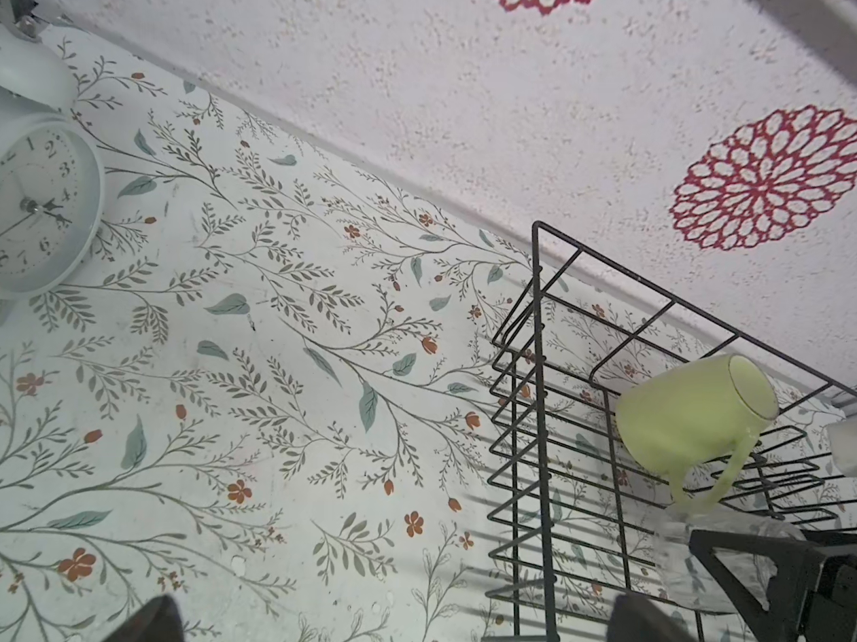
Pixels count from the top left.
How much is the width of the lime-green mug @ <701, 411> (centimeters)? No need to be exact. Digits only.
12
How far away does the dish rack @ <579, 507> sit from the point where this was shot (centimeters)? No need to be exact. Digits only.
38
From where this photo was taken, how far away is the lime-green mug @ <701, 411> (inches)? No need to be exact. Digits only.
15
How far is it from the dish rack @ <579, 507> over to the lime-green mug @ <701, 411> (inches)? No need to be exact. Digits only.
5
